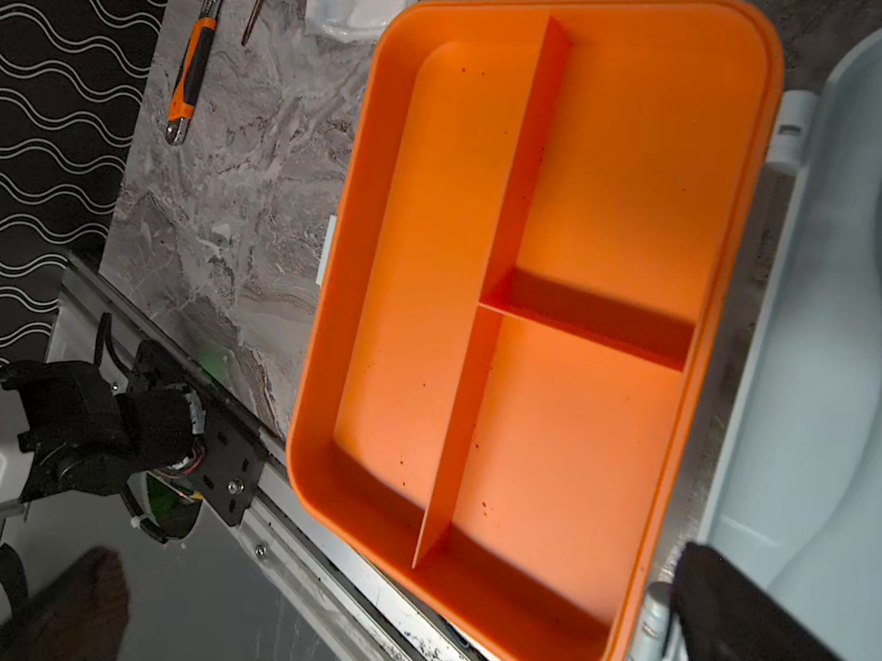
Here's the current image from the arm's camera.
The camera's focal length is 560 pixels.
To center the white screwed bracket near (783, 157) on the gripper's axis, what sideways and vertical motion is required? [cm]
right 10.9, up 4.1
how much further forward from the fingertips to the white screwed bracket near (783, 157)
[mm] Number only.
98
